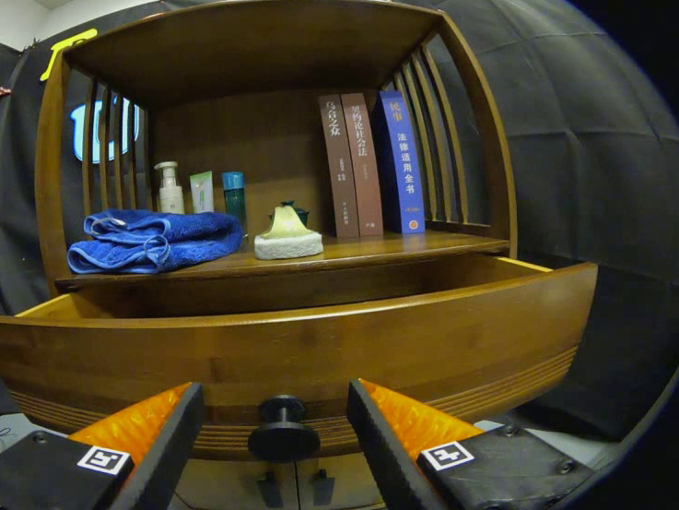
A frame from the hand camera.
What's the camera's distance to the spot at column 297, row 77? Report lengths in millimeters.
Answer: Around 505mm
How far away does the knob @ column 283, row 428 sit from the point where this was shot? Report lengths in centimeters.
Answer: Around 12.2cm
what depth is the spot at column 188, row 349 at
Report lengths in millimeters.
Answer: Around 141mm
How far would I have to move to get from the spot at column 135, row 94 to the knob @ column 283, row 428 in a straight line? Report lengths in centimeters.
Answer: Around 64.2cm
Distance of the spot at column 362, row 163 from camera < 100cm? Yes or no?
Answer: Yes
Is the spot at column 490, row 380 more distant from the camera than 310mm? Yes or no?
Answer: No
